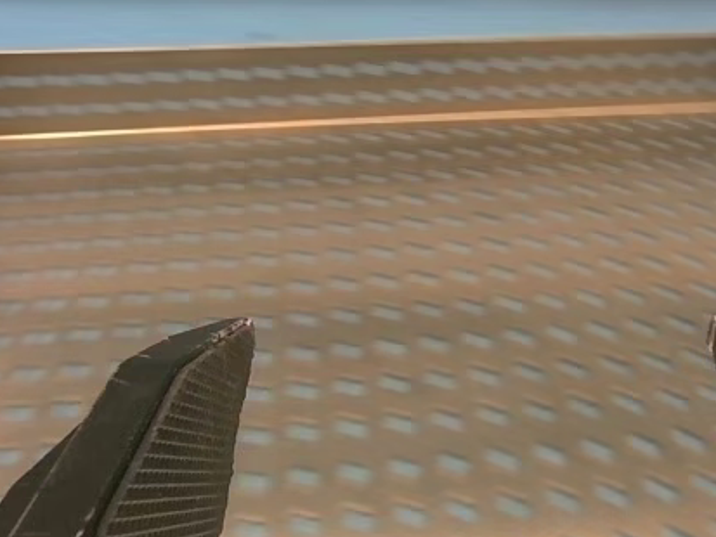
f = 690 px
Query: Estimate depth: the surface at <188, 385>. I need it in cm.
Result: 7.8 cm.
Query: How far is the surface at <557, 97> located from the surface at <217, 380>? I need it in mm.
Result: 282 mm.
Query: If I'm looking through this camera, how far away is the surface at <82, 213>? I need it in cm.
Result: 29.5 cm.
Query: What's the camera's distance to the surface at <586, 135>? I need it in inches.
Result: 12.8 in.
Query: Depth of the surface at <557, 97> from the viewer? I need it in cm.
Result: 32.7 cm.
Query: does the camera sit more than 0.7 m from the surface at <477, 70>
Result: No.
